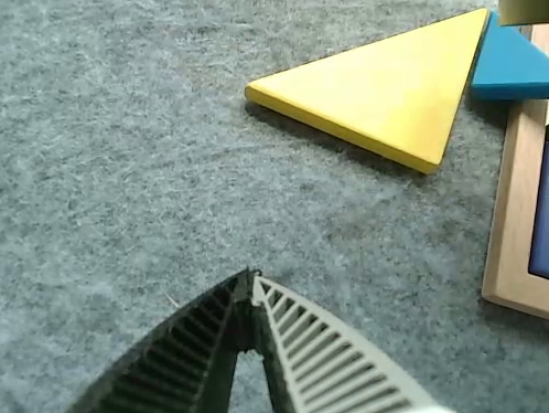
Distance from the big yellow triangle at (385,84) to the surface at (233,69)? Reply in plain English. The distance from the surface at (233,69) to the big yellow triangle at (385,84) is 52 mm.
I need to know: is the surface at (331,288) over 300 mm from the camera? (yes/no) no
Which one is closer to the lens, the surface at (204,173) or the surface at (377,406), in this image? Reply in plain English. Checking the surface at (204,173) against the surface at (377,406), the one with less depth is the surface at (377,406).
What depth does the camera see the small blue triangle at (517,63) at? Reply in plain English. The distance between the lens and the small blue triangle at (517,63) is 169 mm.
